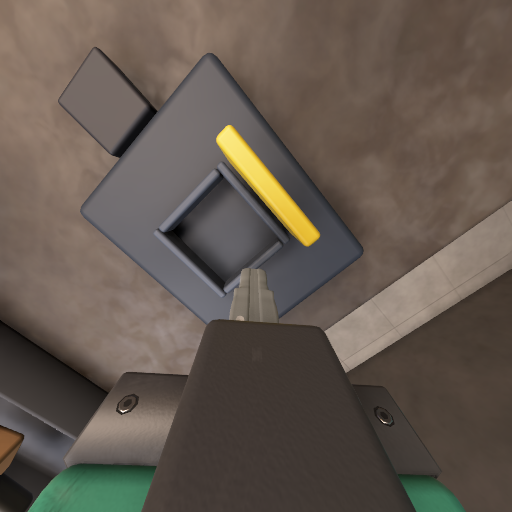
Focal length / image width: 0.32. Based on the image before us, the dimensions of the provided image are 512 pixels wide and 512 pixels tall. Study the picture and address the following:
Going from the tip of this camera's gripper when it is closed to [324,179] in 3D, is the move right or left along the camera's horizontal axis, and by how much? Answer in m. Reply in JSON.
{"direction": "right", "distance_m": 0.079}

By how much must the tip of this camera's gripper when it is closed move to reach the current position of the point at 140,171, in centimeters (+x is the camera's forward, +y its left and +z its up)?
(0.8, 10.7, 9.9)

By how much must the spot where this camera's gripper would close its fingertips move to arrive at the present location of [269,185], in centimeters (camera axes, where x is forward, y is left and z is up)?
(-6.6, -1.0, 5.8)

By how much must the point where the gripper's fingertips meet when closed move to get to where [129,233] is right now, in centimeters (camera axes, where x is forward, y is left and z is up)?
(2.4, 12.8, 4.2)

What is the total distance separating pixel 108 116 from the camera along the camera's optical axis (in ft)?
0.544

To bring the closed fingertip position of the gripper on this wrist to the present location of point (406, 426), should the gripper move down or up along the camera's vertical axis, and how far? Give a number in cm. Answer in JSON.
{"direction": "down", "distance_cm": 2.5}

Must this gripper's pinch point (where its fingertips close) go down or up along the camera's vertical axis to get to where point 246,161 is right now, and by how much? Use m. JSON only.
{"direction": "up", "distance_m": 0.069}

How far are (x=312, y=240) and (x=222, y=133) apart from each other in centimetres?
7.6

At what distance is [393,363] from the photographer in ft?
3.677

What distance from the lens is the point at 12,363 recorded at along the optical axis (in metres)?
0.237

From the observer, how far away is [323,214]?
186 mm

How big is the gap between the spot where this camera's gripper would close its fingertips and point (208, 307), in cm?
8.3

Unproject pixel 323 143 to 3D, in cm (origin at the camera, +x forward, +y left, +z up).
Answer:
(19.6, -7.1, 11.9)

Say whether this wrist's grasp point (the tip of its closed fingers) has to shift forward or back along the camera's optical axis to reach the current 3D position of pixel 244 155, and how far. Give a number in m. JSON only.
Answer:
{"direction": "back", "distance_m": 0.070}

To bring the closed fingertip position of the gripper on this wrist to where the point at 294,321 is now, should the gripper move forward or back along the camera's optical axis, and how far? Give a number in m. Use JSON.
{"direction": "forward", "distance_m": 0.090}

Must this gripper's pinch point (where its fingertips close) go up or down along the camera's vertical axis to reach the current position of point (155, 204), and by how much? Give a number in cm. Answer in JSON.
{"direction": "up", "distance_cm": 7.0}

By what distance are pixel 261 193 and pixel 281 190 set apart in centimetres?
1.1

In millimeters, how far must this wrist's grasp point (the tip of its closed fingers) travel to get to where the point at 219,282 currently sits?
45

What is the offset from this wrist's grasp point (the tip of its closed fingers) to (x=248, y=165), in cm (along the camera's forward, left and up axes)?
(-6.8, 0.1, 6.7)
